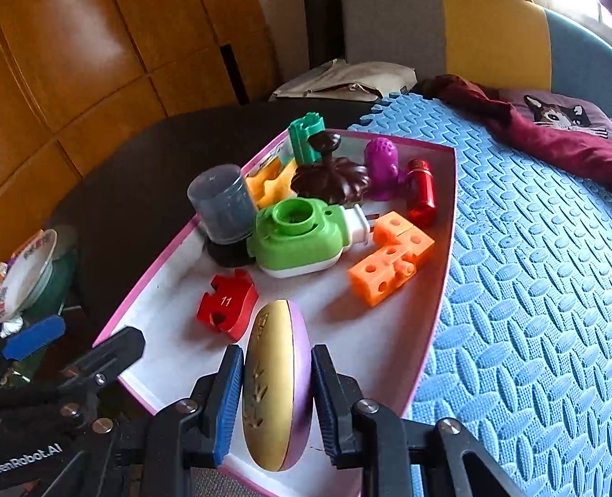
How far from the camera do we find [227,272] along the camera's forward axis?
0.211 m

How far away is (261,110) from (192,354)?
52.5cm

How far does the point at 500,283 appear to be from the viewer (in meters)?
0.169

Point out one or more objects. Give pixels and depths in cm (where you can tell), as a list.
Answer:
- grey lidded canister (223, 205): 18.2 cm
- maroon cloth (566, 141)
- pink-rimmed white tray (447, 242): 16.6 cm
- blue foam mat (534, 256)

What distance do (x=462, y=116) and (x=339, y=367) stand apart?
1.399 ft

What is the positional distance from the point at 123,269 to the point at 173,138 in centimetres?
40.6

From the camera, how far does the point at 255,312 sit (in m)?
0.182

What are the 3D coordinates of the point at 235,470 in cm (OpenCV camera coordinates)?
(-3.1, 10.4, 9.9)

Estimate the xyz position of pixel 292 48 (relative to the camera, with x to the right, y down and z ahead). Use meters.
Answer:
(-0.035, -1.043, 1.184)

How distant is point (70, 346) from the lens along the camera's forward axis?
0.223 m

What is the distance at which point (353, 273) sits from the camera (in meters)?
0.167

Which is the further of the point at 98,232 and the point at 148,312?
the point at 98,232

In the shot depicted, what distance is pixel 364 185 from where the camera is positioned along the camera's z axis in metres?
0.210

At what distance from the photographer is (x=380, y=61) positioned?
2.730 ft

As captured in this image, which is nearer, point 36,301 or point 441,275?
point 441,275

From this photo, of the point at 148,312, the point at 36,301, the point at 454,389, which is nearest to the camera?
the point at 454,389

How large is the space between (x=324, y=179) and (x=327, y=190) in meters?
0.011

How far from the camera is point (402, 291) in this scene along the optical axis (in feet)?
0.574
